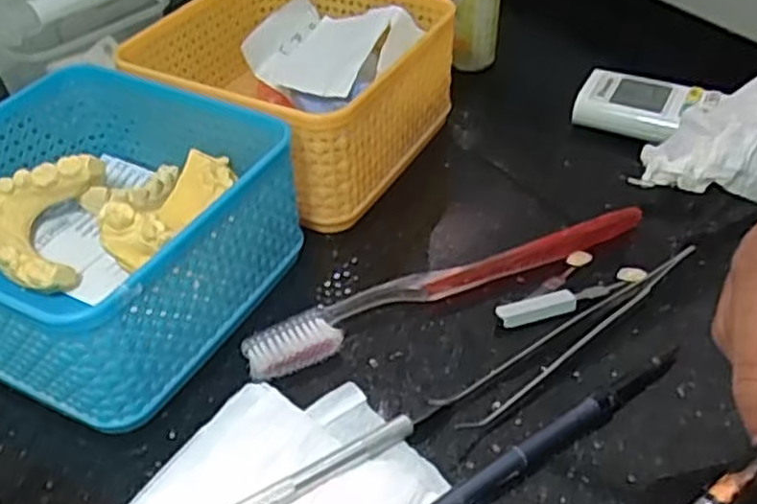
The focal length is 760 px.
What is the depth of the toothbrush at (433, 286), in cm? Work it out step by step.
Edge pixels: (248, 372), (638, 207)
Physical span parallel to the image plane ≈ 18.0 cm
Span in pixels = √((638 - 248)² + (372 - 207)²) = 423 px
Distance from the camera = focal length · physical span / span in pixels = 760 · 18.0 / 423 = 32.3 cm
